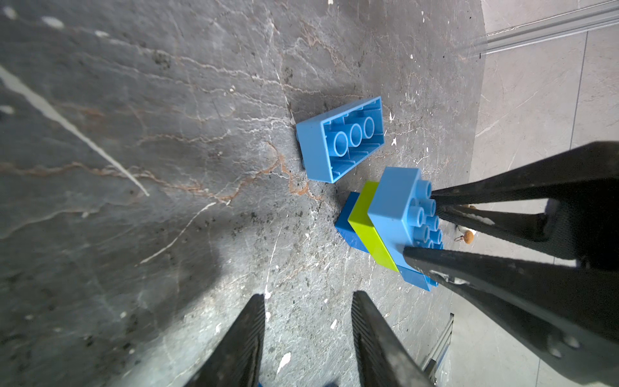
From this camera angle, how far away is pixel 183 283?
0.298 ft

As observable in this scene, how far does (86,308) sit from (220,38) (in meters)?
0.103

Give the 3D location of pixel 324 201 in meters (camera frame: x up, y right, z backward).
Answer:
(-0.011, 0.011, -0.152)

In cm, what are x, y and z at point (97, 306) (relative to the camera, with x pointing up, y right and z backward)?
(-3.8, -7.0, -7.2)

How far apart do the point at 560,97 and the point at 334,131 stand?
0.737 metres

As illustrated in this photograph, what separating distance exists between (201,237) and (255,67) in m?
0.077

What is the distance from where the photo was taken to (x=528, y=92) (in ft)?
1.831

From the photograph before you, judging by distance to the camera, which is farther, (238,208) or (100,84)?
(238,208)

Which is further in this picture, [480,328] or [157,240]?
[480,328]

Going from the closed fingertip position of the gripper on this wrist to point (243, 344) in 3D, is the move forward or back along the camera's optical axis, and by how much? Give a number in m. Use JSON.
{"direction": "back", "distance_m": 0.027}

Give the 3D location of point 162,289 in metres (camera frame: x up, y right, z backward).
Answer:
(-0.038, -0.058, -0.085)

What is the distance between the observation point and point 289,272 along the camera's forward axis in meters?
0.134

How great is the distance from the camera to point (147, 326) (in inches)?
3.28

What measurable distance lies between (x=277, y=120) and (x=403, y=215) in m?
0.082

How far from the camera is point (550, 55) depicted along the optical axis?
53.5 centimetres

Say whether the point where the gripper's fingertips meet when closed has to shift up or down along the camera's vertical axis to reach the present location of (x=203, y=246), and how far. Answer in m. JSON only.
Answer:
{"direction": "up", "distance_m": 0.025}

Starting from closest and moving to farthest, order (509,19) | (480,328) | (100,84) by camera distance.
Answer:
(100,84) < (509,19) < (480,328)

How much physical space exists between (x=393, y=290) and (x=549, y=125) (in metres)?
0.615

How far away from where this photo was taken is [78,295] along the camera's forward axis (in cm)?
6.9

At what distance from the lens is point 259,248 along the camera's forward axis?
0.116 meters

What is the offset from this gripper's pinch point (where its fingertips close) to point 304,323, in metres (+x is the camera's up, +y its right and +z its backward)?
(-0.039, -0.003, -0.054)

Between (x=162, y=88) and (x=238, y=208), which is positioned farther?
(x=238, y=208)

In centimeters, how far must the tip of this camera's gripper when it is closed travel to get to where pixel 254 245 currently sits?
4.0

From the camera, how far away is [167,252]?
0.085 meters

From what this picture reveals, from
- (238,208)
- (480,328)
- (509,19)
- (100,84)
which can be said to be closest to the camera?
(100,84)

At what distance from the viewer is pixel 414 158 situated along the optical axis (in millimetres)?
268

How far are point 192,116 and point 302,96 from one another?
63mm
